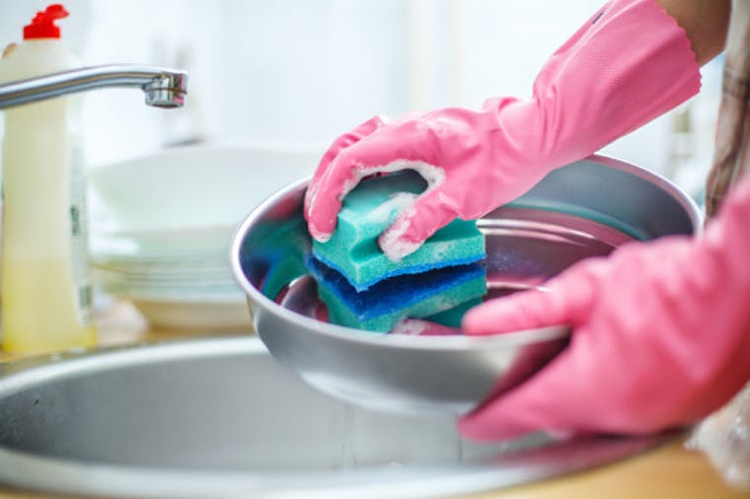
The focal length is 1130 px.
**Question:** how wide the green sponge at pixel (376, 218) is (cm)? No need to be exact. Number only.
**Answer:** 6

**Question:** What's the span of the green sponge at pixel (376, 218) along its longest direction (cm)? No need to be exact. Number only.
**Answer:** 10

**Question:** Which of these is closer to the viewer: the green sponge at pixel (376, 218) or the white bowl at pixel (192, 187)?
**Answer:** green sponge

